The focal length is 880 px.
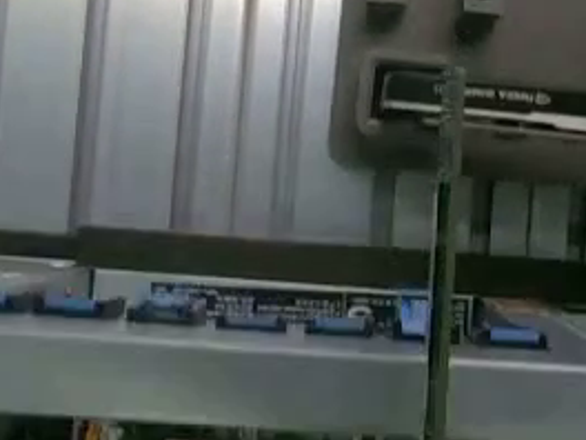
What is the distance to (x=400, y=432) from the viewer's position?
0.591 ft

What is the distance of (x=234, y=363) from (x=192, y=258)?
0.16 m

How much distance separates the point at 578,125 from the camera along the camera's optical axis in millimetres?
265

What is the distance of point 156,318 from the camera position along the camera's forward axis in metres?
0.21

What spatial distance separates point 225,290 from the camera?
333 mm

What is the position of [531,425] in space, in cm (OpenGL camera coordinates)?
(5.0, -4.2, -17.8)

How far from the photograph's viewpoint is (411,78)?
0.27m

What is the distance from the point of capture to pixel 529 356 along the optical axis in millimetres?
187

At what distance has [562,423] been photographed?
0.585ft

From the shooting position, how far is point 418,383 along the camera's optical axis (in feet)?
0.59

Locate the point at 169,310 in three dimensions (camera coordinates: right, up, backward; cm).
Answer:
(-2.8, -2.1, -21.2)

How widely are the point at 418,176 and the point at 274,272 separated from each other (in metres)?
0.07

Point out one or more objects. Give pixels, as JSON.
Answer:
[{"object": "ram", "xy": [442, 287]}]

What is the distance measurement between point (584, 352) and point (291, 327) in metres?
0.07
